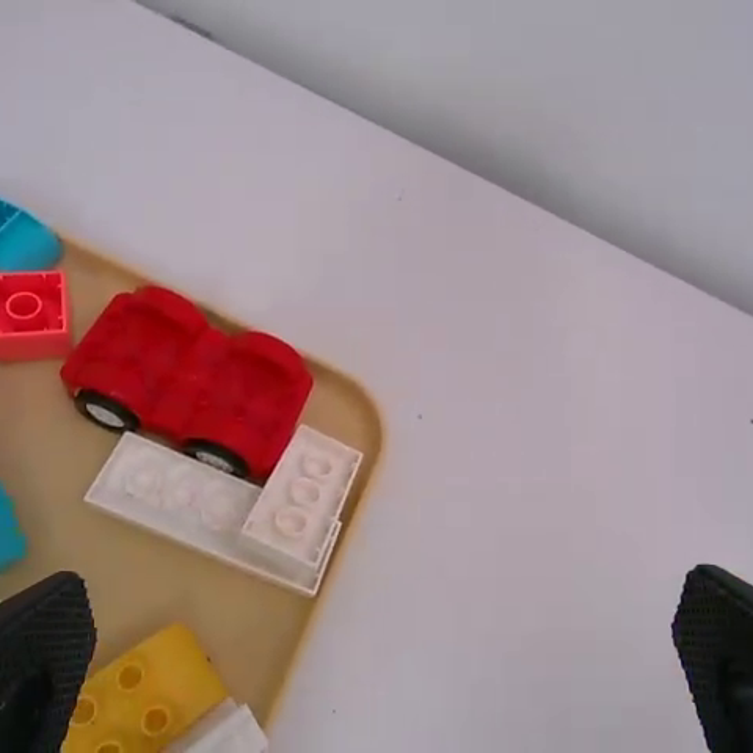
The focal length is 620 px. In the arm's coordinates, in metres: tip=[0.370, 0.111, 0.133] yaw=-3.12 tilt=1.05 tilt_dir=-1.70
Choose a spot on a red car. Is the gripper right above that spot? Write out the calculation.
Red car: pixel (190, 378)
Going straight down, the gripper lands at: (272, 701)
Error right in the image ≈ -0.048 m
Error up in the image ≈ 0.117 m
Image right, in the arm's axes = (cos(yaw), sin(yaw)) = (cos(-3.12), sin(-3.12)) = (-1.000, -0.022)
Image up, in the arm's axes = (-sin(yaw), cos(yaw)) = (0.022, -1.000)
Move = error right × image right + error up × image up = -0.048 × (-1.000, -0.022) + 0.117 × (0.022, -1.000) = (0.051, -0.116) m
Goal = tip + move = (0.370, 0.111) + (0.051, -0.116) = (0.421, -0.005) m
Distance to move = √(0.051² + (-0.116)²) = 0.127 m
Lined up (within 0.02 m)? 0.127 ≥ 0.02, so no
